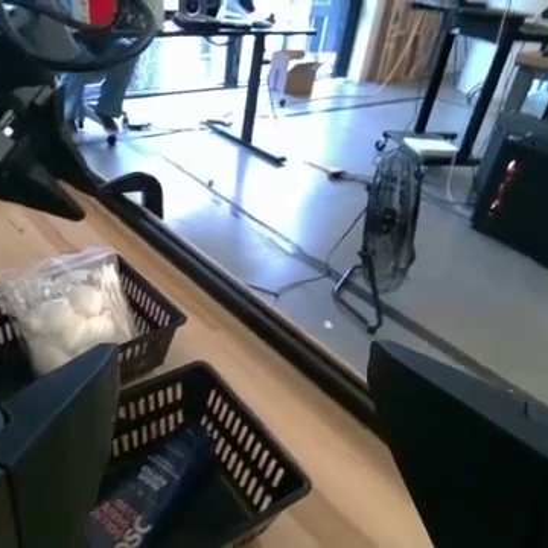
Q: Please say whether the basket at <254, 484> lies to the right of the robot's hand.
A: Yes
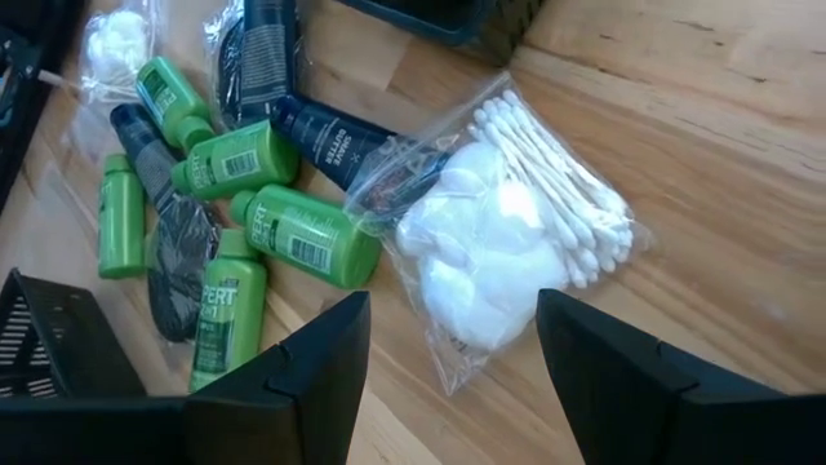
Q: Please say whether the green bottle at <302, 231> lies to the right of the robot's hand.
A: No
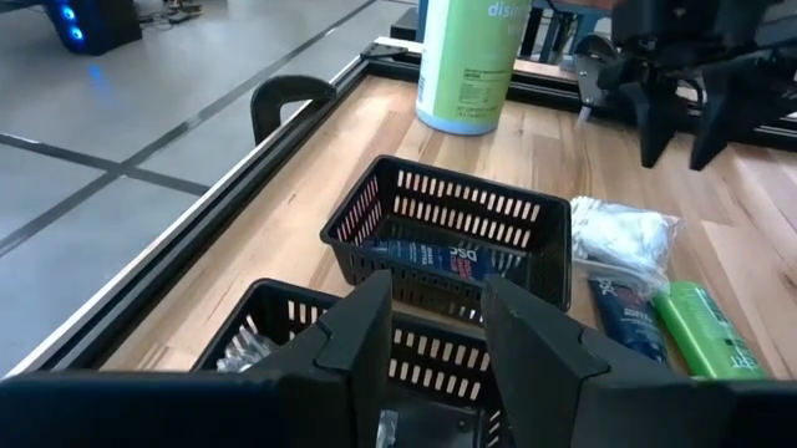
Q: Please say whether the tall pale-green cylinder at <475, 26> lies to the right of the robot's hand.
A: Yes
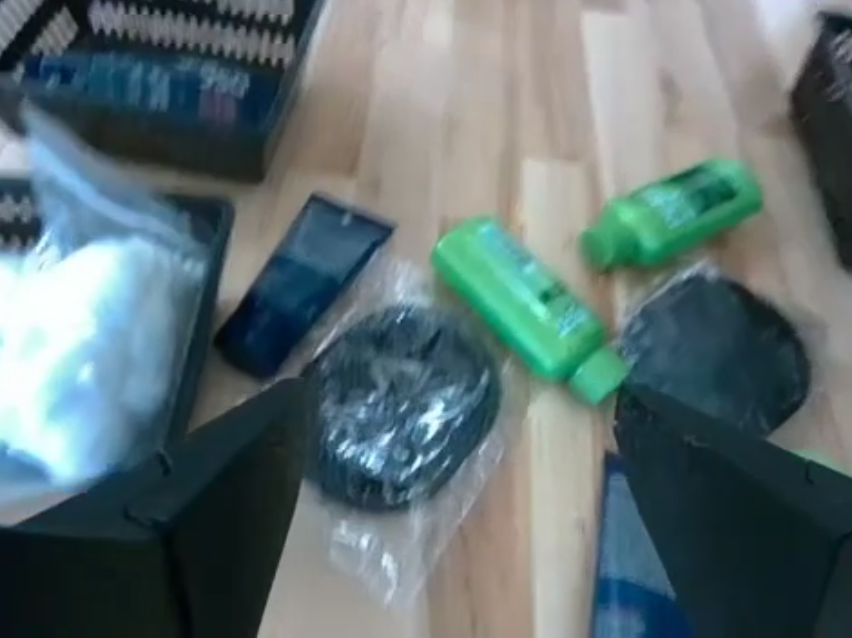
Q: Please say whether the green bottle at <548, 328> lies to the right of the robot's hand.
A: Yes
